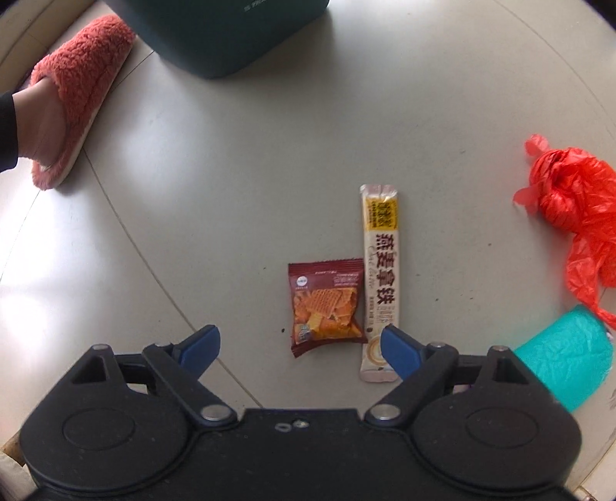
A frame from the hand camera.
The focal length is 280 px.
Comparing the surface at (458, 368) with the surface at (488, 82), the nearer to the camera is the surface at (458, 368).
